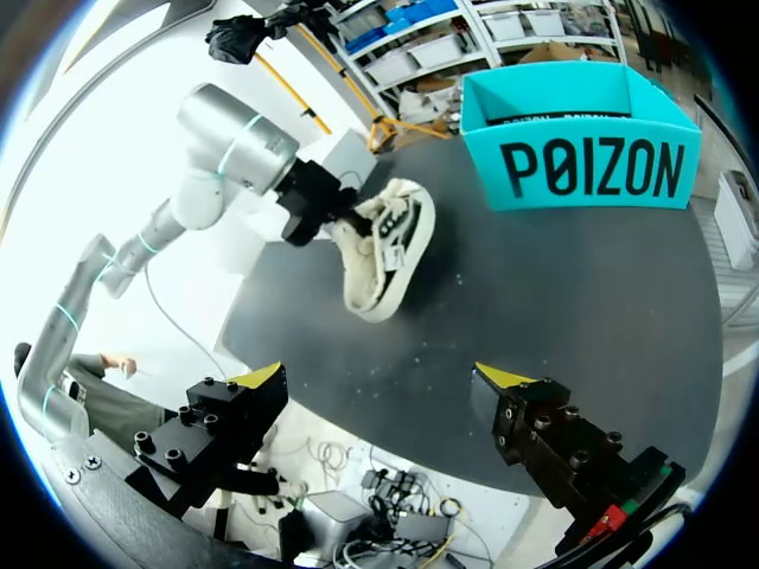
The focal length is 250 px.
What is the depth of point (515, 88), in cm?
35.3
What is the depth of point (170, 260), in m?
1.157
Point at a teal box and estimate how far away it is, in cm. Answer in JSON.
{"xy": [562, 133], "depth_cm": 20.5}
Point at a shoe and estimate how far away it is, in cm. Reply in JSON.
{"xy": [381, 261], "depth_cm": 34.8}
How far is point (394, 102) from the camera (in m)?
2.223
